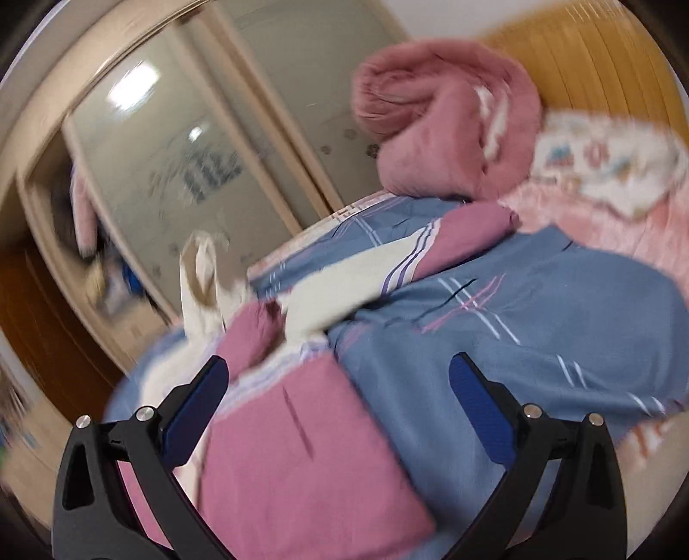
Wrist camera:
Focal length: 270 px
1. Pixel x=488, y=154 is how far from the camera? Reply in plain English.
I'd say 53.8 centimetres.
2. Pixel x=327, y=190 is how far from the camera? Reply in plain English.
I'd say 117.3 centimetres.
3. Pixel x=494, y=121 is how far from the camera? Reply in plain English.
I'd say 53.2 centimetres.
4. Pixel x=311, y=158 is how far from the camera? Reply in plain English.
I'd say 110.1 centimetres.
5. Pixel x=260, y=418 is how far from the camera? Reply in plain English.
I'd say 29.3 centimetres.
